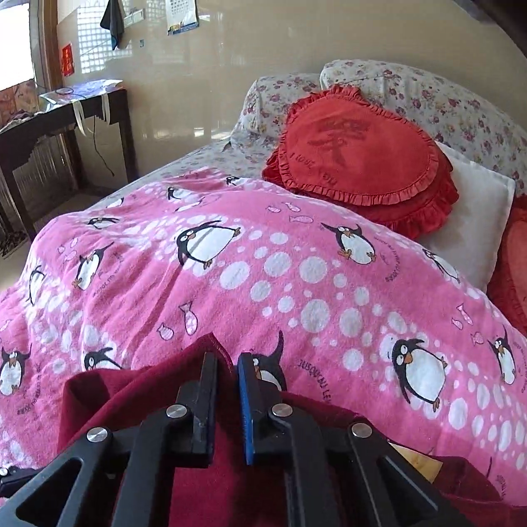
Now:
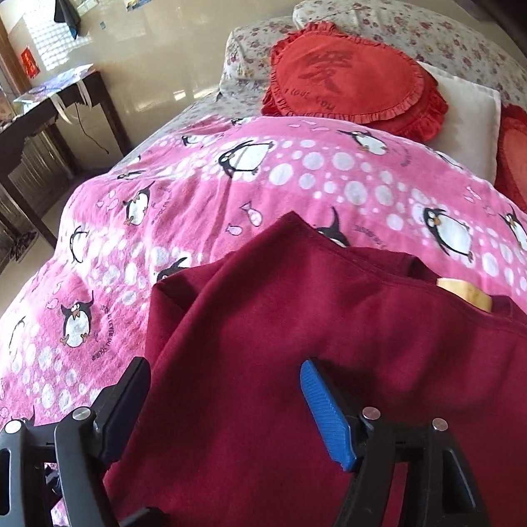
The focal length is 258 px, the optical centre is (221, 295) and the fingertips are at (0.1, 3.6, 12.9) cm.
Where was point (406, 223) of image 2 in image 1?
[368, 361]
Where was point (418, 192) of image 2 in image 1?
[396, 317]
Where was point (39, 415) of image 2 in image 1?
out of view
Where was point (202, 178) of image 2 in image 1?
[155, 256]
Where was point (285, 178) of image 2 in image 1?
[237, 282]
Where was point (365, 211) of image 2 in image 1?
[319, 342]
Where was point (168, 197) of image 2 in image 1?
[116, 268]
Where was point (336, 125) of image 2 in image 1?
[324, 215]
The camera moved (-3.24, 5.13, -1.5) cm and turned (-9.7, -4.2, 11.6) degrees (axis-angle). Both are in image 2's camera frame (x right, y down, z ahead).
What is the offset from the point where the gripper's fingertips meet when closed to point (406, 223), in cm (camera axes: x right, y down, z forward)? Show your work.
Match in image 1: (368, 361)
Lens distortion: too large to triangulate
Estimated depth ~ 14.8 cm
Right of the camera ~ 13.6 cm
Down from the camera ~ -5.3 cm
From the fingertips = (right, down, depth) - fingertips = (13.6, -5.3, 14.8) - (0.1, 3.6, 12.9) = (13.5, -8.9, 1.9) cm
If I closed now, would that point be between the fingertips? no
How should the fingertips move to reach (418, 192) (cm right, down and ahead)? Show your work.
Match in image 1: (396, 317)
Lens distortion: too large to triangulate
Estimated depth ~ 15.7 cm
Right of the camera ~ 16.7 cm
Down from the camera ~ -8.7 cm
From the fingertips = (right, down, depth) - fingertips = (16.7, -8.7, 15.7) - (0.1, 3.6, 12.9) = (16.6, -12.3, 2.8) cm
If I closed now, would that point be between the fingertips? no
